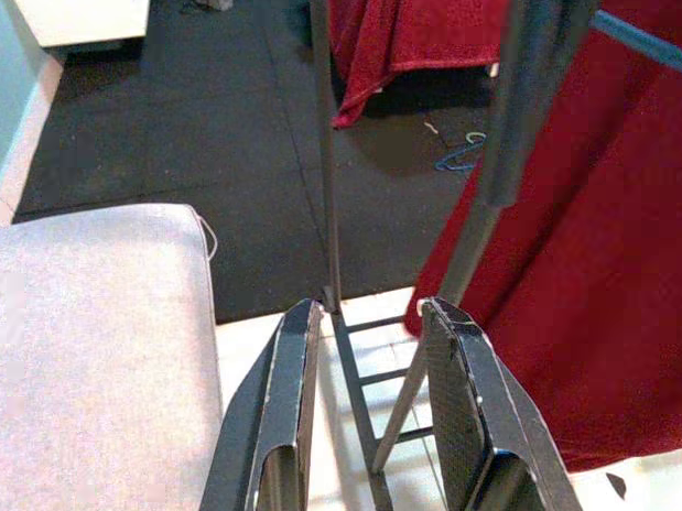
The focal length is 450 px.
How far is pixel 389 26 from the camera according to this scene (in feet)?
4.45

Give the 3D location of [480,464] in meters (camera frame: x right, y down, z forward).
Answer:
(0.022, 0.033, 0.071)

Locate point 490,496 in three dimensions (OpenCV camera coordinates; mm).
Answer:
(25, 40, 73)

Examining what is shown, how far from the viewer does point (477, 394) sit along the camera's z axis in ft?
0.25

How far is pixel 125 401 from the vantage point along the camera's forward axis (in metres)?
0.56

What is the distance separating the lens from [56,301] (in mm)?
644

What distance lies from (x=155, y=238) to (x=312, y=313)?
0.70 metres

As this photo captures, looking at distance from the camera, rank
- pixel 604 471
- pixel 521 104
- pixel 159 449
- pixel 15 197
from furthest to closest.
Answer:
pixel 15 197 → pixel 604 471 → pixel 159 449 → pixel 521 104

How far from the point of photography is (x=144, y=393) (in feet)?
1.84

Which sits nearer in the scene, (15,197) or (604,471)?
(604,471)

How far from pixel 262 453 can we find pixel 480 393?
3.8 cm

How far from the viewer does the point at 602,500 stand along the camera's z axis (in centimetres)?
84.3

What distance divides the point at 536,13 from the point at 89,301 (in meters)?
0.67

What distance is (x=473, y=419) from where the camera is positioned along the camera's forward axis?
2.99 inches

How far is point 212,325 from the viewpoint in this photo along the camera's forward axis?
2.236 feet

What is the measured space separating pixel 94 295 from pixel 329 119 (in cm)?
42.5

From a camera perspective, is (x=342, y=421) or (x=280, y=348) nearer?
(x=280, y=348)

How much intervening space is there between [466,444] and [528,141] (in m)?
0.14

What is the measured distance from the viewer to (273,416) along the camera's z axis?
0.241 feet

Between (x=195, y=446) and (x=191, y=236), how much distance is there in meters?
0.36

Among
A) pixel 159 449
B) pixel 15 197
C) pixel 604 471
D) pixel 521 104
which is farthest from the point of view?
pixel 15 197

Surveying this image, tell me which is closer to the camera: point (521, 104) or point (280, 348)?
point (280, 348)

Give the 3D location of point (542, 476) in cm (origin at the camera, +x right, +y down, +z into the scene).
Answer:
(2.9, 3.2, 6.5)
